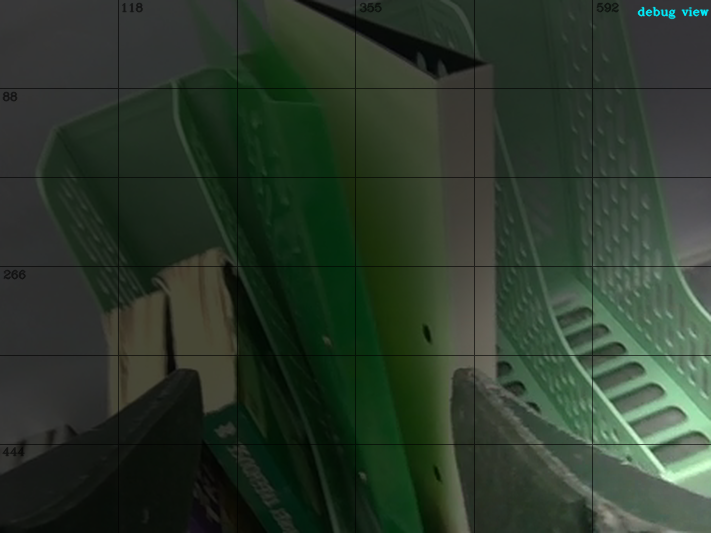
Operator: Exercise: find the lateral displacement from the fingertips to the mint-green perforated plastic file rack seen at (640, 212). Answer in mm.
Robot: Lining my fingers up with the mint-green perforated plastic file rack seen at (640, 212) takes a sideways move of 192 millimeters to the right.
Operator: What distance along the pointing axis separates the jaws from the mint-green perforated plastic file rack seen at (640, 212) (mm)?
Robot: The approach depth from the fingertips to the mint-green perforated plastic file rack seen at (640, 212) is about 225 millimeters.
